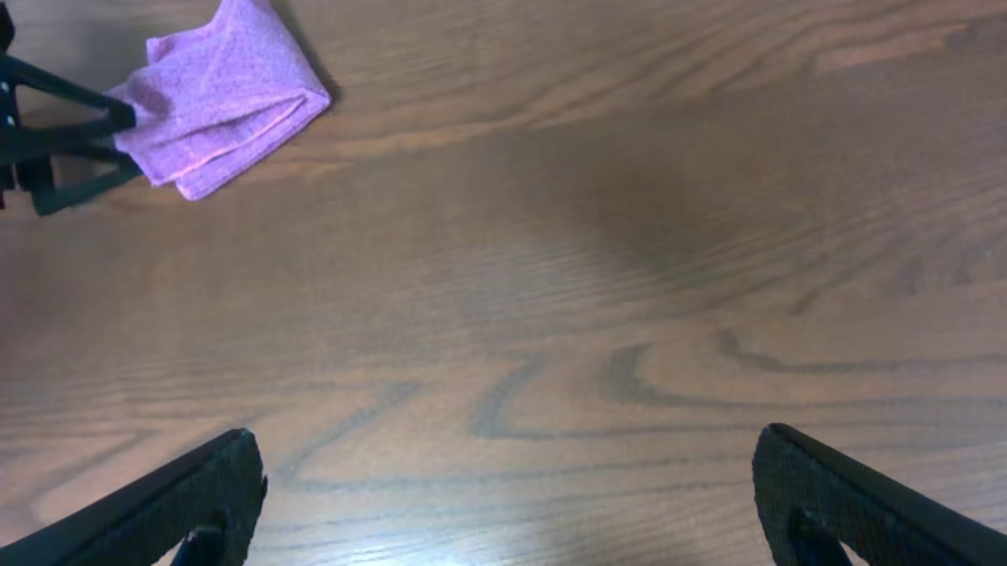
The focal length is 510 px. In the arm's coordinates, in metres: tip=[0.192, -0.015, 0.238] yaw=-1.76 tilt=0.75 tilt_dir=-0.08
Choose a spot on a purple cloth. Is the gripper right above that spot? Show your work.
Purple cloth: at (225, 95)
Where the gripper would land: (538, 453)
Gap right in the picture ≈ -0.234 m
Gap up in the picture ≈ 0.258 m
Picture right, in the arm's axes = (cos(yaw), sin(yaw)) = (cos(-1.76), sin(-1.76)) = (-0.188, -0.982)
Picture up, in the arm's axes = (-sin(yaw), cos(yaw)) = (0.982, -0.188)
Move = gap right × picture right + gap up × picture up = -0.234 × (-0.188, -0.982) + 0.258 × (0.982, -0.188) = (0.297, 0.181) m
New position = tip + move = (0.192, -0.015) + (0.297, 0.181) = (0.489, 0.166) m
Length of the move = √(0.297² + 0.181²) = 0.348 m
Lined up (within 0.02 m)? 0.348 ≥ 0.02, so no
